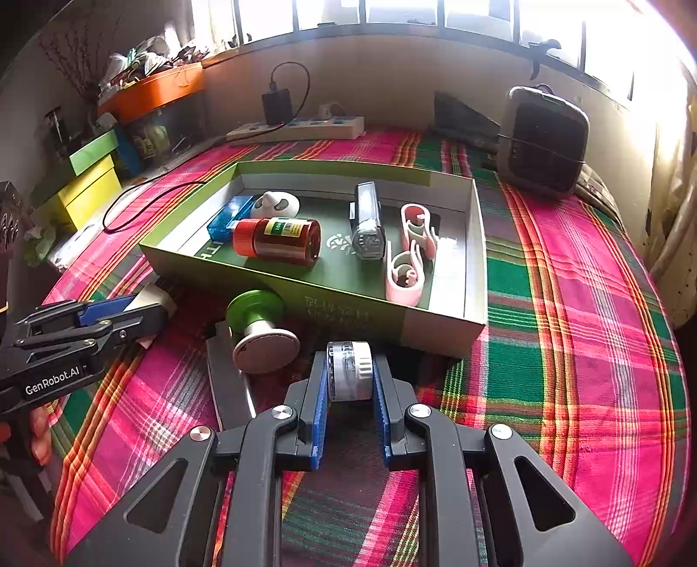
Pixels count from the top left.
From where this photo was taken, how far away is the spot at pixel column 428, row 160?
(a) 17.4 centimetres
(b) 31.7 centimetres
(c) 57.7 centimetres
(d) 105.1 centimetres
b
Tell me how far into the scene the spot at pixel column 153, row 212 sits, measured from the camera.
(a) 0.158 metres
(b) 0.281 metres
b
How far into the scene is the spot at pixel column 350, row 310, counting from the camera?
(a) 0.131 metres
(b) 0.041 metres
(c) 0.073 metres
a
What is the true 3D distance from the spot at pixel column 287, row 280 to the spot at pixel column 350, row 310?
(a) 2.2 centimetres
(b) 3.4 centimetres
b
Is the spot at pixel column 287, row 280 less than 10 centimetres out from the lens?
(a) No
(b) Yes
a
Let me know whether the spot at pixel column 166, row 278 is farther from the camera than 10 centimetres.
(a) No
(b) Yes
b
